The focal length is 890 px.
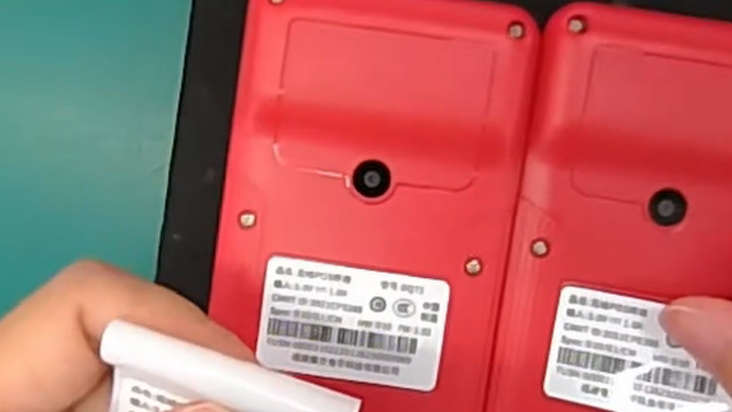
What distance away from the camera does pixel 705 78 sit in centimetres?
18.4

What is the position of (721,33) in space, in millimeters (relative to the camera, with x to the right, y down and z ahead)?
(74, -36, 187)

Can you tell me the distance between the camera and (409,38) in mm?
185

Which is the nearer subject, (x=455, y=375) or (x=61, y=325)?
(x=61, y=325)

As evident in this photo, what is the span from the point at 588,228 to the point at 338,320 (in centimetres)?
5.7

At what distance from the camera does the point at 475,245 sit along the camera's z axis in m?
0.189

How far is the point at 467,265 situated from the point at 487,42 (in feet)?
0.153

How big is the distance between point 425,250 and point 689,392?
0.062 m

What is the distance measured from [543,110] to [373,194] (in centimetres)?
4.0

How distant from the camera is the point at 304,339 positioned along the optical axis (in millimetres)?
190

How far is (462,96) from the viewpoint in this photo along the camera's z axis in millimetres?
184

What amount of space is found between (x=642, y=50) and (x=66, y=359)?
0.127 metres

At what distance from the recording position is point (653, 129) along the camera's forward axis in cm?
18.6

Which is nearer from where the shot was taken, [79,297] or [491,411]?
[79,297]

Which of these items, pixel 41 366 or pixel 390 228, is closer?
pixel 41 366

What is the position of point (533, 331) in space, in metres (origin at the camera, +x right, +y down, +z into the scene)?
(0.036, 0.027, 0.191)

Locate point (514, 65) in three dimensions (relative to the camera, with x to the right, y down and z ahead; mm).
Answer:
(31, -29, 186)

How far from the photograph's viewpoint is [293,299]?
0.190 m

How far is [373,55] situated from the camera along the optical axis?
0.607ft

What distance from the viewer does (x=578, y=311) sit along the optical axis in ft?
0.617
